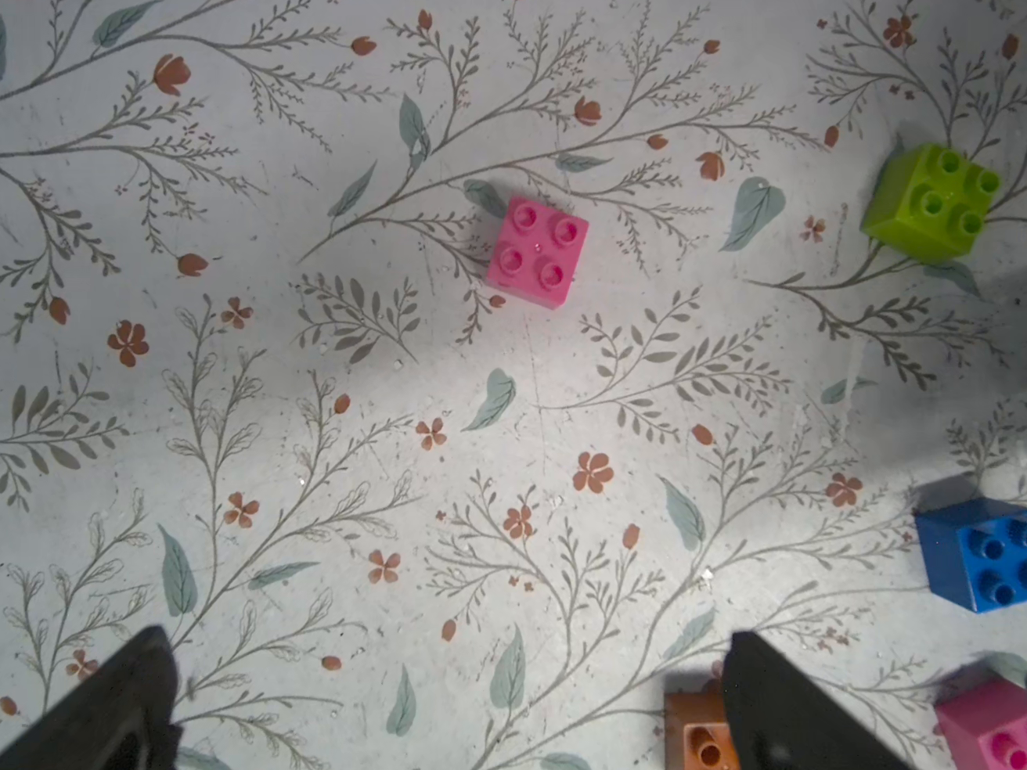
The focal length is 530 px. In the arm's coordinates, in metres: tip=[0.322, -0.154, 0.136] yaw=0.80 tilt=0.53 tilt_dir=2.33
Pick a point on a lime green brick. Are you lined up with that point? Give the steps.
Lime green brick: pixel (931, 199)
Where the gripper would land: (460, 511)
Gap right in the picture ≈ 0.180 m
Gap up in the picture ≈ 0.112 m
Picture right, in the arm's axes = (cos(yaw), sin(yaw)) = (cos(0.80), sin(0.80)) = (0.697, 0.717)
Picture up, in the arm's axes = (-sin(yaw), cos(yaw)) = (-0.717, 0.697)
Move = gap right · picture right + gap up · picture up = 0.180 · (0.697, 0.717) + 0.112 · (-0.717, 0.697) = (0.045, 0.207) m
New position = tip + move = (0.322, -0.154) + (0.045, 0.207) = (0.367, 0.053) m
Distance to move = √(0.045² + 0.207²) = 0.212 m
Lined up (within 0.02 m)? 0.212 ≥ 0.02, so no
